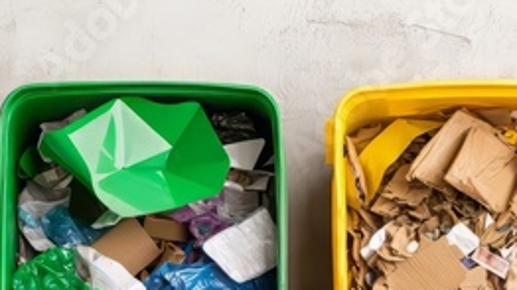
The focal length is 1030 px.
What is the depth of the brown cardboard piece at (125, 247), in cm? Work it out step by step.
Opposite edges: (109, 229), (144, 270)
Physical size: about 6.1 cm
Apparent size = sqrt((144 - 109)^2 + (270 - 229)^2) = 54 px
Distance = focal length * physical size / apparent size = 1030 * 6.1 / 54 = 116.4 cm
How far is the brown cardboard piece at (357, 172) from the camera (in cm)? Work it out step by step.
Opposite edges: (349, 136), (357, 208)
Physical size: about 8.3 cm
Apparent size = sqrt((357 - 349)^2 + (208 - 136)^2) = 72 px
Distance = focal length * physical size / apparent size = 1030 * 8.3 / 72 = 118.7 cm
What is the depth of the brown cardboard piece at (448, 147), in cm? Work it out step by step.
Opposite edges: (469, 111), (422, 183)
Physical size: about 9.9 cm
Apparent size = sqrt((469 - 422)^2 + (183 - 111)^2) = 86 px
Distance = focal length * physical size / apparent size = 1030 * 9.9 / 86 = 118.6 cm
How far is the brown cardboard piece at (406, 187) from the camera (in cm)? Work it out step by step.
Opposite edges: (380, 194), (410, 166)
Physical size: about 4.8 cm
Apparent size = sqrt((410 - 380)^2 + (194 - 166)^2) = 41 px
Distance = focal length * physical size / apparent size = 1030 * 4.8 / 41 = 120.6 cm
